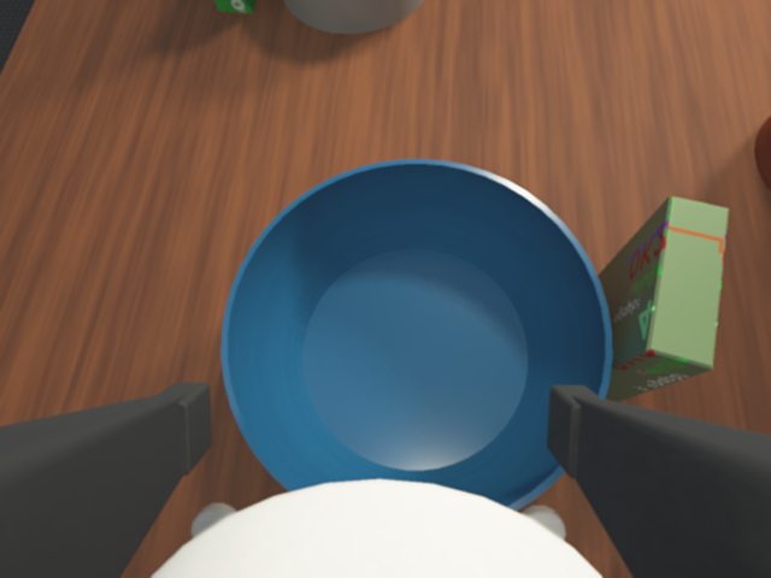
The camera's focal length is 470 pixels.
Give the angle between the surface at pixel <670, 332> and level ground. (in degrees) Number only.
0
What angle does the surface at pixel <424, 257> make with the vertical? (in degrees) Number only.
90
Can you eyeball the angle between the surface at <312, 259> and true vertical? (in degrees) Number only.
27
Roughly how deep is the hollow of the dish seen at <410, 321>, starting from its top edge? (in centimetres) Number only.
4.4
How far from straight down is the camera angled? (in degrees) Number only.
21
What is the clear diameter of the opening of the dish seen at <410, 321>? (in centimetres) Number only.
12.9
